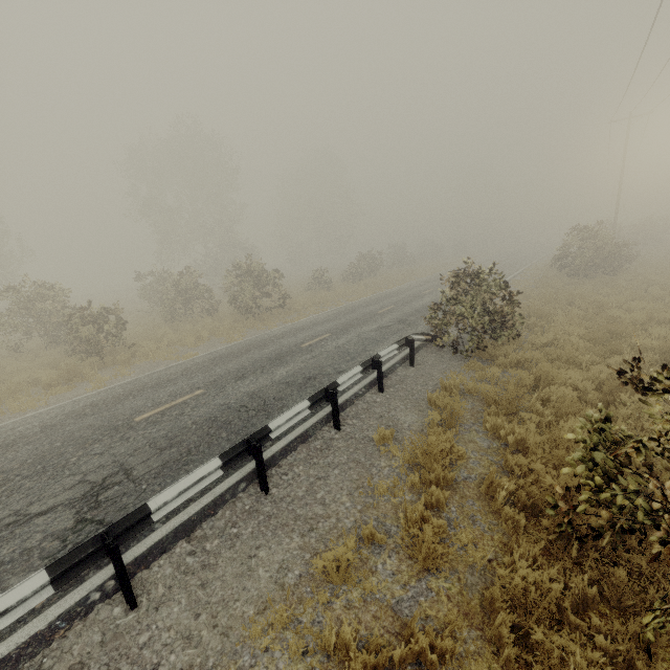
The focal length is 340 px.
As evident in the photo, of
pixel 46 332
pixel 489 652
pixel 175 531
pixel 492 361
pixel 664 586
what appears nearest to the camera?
pixel 489 652

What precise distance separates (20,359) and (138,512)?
49.9 feet

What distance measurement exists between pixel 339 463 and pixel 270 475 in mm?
1194

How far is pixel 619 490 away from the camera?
3066mm

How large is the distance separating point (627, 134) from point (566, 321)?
30252 millimetres

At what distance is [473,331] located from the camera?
1062cm

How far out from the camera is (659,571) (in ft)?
10.9

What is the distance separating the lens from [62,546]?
14.4 ft

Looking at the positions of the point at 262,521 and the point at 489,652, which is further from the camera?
the point at 262,521

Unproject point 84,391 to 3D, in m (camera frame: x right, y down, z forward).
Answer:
(-8.05, 1.80, 10.75)

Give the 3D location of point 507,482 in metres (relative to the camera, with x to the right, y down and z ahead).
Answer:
(2.40, 2.05, 4.66)

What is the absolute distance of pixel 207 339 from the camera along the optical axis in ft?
51.5

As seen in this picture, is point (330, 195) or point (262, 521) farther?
point (330, 195)

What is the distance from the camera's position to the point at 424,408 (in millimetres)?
7430

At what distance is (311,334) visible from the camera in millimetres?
13781

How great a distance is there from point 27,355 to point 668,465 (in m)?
20.4

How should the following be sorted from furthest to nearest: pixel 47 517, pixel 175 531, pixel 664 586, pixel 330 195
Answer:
pixel 330 195 → pixel 47 517 → pixel 175 531 → pixel 664 586

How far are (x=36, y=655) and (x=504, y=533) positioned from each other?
207 inches

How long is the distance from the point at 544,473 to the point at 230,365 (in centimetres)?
888
